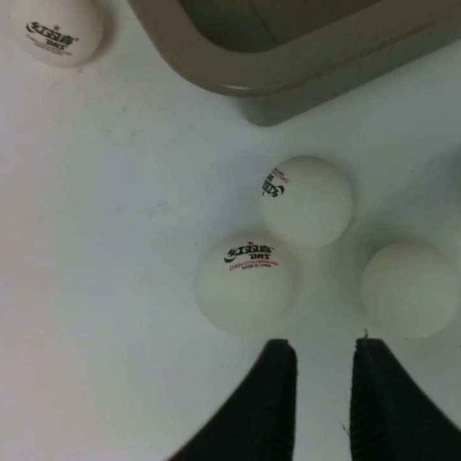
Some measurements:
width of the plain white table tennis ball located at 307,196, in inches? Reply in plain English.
The plain white table tennis ball located at 307,196 has a width of 1.5 inches.

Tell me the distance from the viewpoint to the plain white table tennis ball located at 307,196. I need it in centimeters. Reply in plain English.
In camera coordinates, the plain white table tennis ball located at 307,196 has a depth of 22.7 centimeters.

